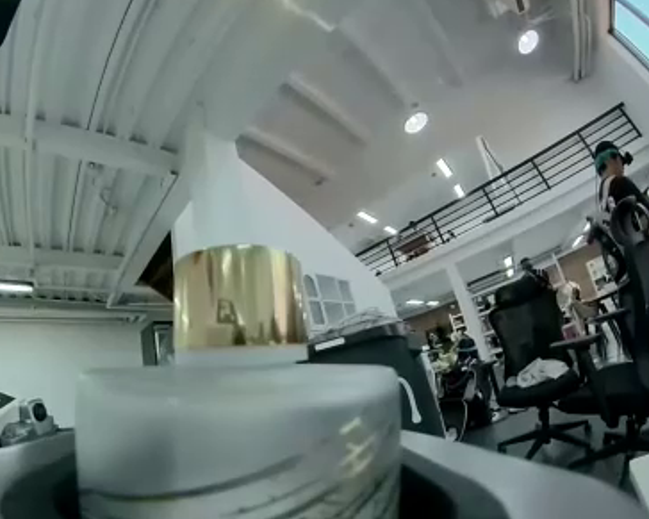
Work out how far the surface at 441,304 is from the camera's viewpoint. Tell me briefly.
Measured from the camera, the surface at 441,304 is 241.8 in away.
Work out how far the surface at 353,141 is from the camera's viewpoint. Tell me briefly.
Measured from the camera, the surface at 353,141 is 242.2 in away.
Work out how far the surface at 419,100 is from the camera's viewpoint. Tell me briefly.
Measured from the camera, the surface at 419,100 is 212.3 in away.
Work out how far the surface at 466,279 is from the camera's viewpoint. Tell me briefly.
Measured from the camera, the surface at 466,279 is 234.4 in away.
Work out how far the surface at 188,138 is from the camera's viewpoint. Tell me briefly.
Measured from the camera, the surface at 188,138 is 58.3 in away.
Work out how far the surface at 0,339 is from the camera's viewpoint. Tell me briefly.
Measured from the camera, the surface at 0,339 is 68.2 in away.
